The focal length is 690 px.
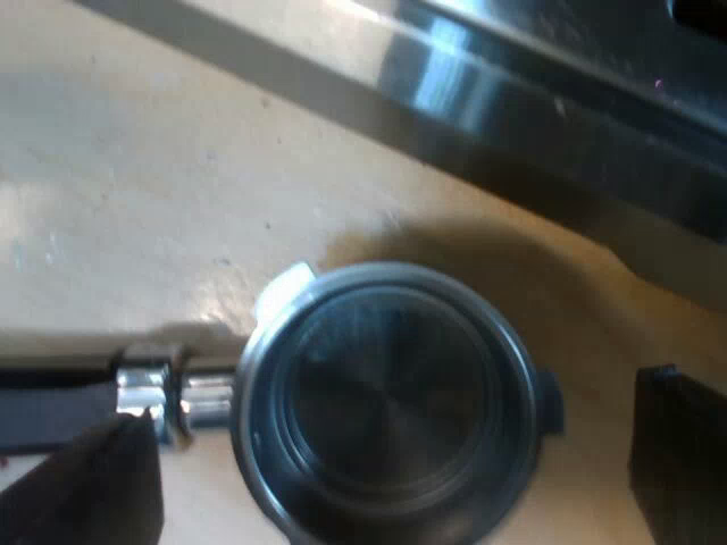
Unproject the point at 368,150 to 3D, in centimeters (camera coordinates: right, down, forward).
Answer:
(-0.1, -3.2, 16.3)

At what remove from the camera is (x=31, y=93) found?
17.0 cm

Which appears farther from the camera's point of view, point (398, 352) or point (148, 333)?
point (148, 333)

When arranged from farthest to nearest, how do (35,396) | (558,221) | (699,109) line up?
(35,396) → (558,221) → (699,109)

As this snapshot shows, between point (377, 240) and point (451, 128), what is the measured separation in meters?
0.058

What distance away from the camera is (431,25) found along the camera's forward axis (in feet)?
0.344

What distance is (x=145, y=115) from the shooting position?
0.168m

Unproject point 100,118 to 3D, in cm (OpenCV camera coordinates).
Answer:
(-6.6, -4.0, 16.9)

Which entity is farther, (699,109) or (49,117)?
(49,117)

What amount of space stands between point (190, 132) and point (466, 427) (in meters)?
0.095

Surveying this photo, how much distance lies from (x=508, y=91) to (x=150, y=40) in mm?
99

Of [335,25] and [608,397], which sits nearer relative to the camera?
[335,25]

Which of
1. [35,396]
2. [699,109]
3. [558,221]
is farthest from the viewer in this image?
[35,396]

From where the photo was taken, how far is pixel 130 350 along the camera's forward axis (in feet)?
0.532

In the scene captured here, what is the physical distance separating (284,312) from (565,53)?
0.068m

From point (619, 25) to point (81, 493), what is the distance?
9.6cm

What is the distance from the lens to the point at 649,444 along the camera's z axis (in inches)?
4.21

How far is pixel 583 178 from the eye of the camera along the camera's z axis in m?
0.110

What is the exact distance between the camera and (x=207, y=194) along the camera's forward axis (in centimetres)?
16.9

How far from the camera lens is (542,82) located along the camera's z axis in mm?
104

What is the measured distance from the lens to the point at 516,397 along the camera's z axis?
0.136 metres

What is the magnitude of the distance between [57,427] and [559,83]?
0.127 meters

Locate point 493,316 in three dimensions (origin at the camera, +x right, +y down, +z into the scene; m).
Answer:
(0.023, 0.006, 0.135)
